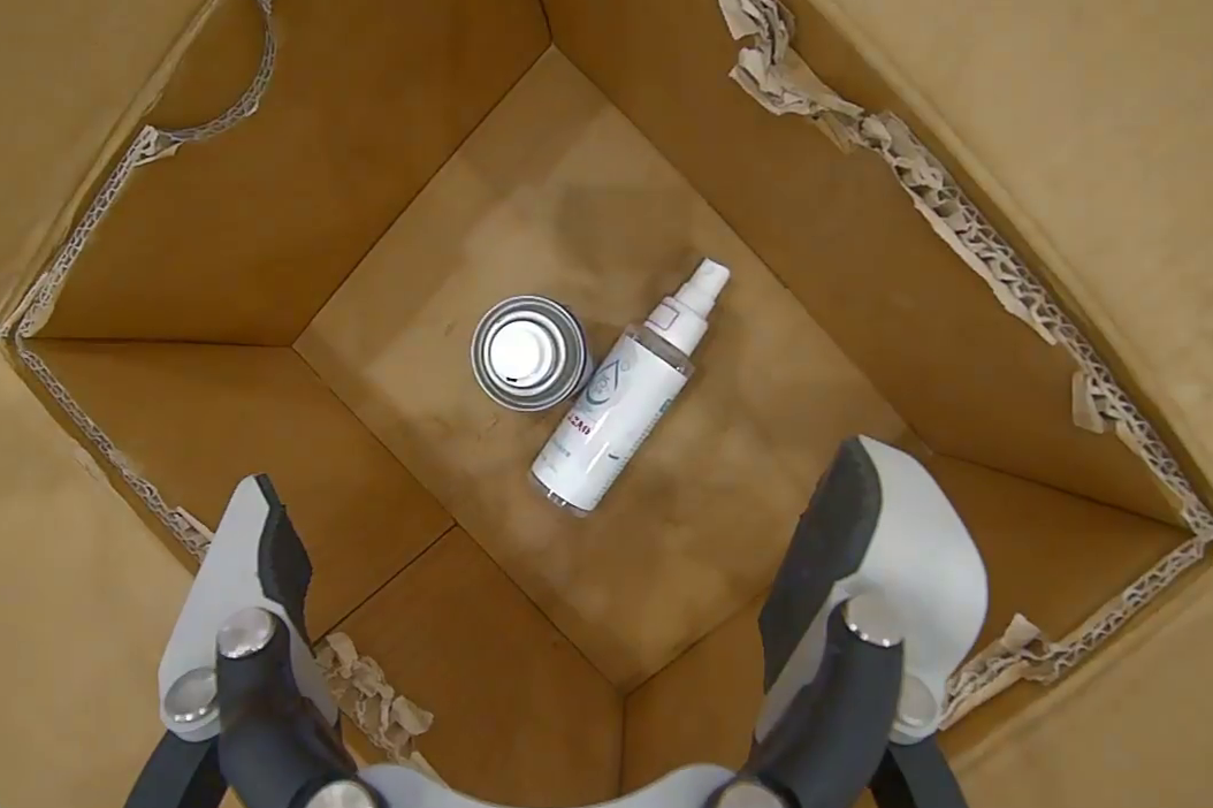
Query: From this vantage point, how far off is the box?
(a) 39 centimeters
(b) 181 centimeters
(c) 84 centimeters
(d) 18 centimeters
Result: (d) 18 centimeters
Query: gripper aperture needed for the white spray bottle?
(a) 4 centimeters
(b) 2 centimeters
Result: (a) 4 centimeters
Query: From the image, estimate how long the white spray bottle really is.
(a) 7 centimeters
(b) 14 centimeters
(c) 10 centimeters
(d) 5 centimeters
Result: (b) 14 centimeters
